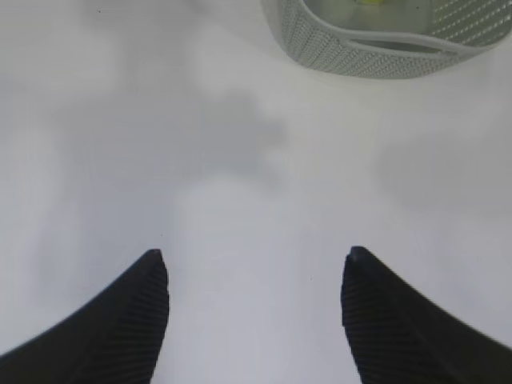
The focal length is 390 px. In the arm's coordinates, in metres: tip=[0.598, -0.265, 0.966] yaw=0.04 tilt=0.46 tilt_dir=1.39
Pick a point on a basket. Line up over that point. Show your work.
Basket: pixel (368, 56)
Where the gripper would land: (225, 216)
Error right in the image ≈ 0.090 m
Error up in the image ≈ 0.105 m
Image right, in the arm's axes = (cos(yaw), sin(yaw)) = (cos(0.04), sin(0.04)) = (0.999, 0.040)
Image up, in the arm's axes = (-sin(yaw), cos(yaw)) = (-0.040, 0.999)
Move = error right × image right + error up × image up = 0.090 × (0.999, 0.040) + 0.105 × (-0.040, 0.999) = (0.086, 0.108) m
Goal = tip + move = (0.598, -0.265) + (0.086, 0.108) = (0.684, -0.157) m
Distance to move = √(0.086² + 0.108²) = 0.138 m
Lined up before the move (within 0.02 m)? 0.138 ≥ 0.02, so no
